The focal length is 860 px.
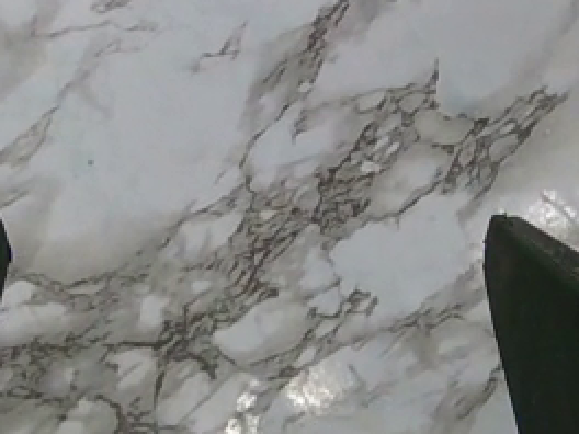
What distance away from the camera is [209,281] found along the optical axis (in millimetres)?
373

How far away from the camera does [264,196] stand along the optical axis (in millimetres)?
379

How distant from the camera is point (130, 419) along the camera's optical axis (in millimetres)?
364

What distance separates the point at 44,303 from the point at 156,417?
0.070m

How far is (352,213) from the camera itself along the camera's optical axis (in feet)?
1.226

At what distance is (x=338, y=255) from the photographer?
371mm

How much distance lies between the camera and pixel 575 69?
1.241 ft

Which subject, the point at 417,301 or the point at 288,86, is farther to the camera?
the point at 288,86

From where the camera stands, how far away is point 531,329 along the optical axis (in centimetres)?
12.7

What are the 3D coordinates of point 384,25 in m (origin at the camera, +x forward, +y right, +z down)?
(0.390, 0.044, -0.089)

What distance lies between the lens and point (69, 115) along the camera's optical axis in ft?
1.294

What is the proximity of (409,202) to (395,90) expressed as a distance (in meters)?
0.051

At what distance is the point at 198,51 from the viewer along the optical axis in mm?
396

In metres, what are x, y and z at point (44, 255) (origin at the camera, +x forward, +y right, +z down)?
(0.382, -0.108, 0.017)

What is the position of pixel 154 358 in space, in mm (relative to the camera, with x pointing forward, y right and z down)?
(369, -57, 59)

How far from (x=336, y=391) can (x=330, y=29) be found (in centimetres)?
16.1

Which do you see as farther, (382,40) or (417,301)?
(382,40)

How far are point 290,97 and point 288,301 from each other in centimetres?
9.1

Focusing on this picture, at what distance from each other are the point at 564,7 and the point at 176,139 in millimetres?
186

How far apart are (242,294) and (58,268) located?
8.3 centimetres
